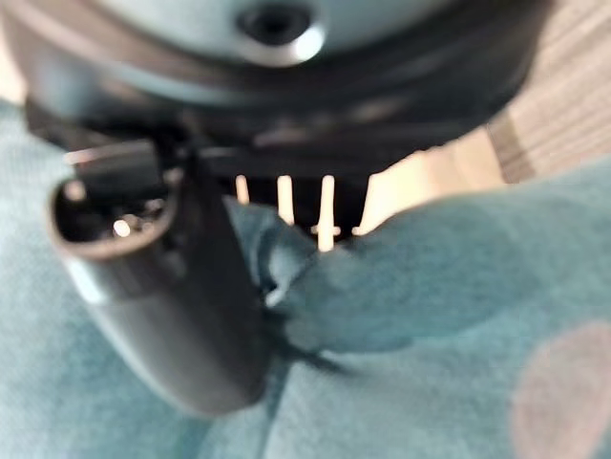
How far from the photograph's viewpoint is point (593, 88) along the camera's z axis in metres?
0.495

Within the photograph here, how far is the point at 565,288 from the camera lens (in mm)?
90

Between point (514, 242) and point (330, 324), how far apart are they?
6.6 centimetres

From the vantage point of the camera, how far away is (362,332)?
0.327 ft

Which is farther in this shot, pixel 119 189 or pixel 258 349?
pixel 258 349

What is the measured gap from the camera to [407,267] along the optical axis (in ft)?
0.313

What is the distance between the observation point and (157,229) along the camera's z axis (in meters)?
0.062

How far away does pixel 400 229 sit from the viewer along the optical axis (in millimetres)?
97

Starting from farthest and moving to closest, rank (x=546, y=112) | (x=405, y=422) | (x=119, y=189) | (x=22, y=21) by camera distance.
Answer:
1. (x=546, y=112)
2. (x=405, y=422)
3. (x=119, y=189)
4. (x=22, y=21)

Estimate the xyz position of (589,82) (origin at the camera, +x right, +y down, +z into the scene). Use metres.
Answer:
(0.505, -0.275, 0.500)

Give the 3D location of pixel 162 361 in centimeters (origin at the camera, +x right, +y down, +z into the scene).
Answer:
(-3.9, 3.4, 8.1)

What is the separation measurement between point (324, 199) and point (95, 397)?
0.103m

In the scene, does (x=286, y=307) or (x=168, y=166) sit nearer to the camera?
(x=168, y=166)

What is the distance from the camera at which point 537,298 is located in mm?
91

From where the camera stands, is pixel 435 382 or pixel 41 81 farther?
pixel 435 382

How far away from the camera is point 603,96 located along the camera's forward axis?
483mm

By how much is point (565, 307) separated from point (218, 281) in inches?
4.14

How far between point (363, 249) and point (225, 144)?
2.22 inches

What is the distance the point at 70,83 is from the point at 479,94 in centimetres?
7.5

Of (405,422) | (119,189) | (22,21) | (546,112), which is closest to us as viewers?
(22,21)

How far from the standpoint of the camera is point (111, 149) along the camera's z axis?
2.38 inches

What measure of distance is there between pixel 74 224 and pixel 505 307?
121 millimetres

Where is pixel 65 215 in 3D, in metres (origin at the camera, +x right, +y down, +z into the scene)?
(-0.054, -0.005, 0.066)
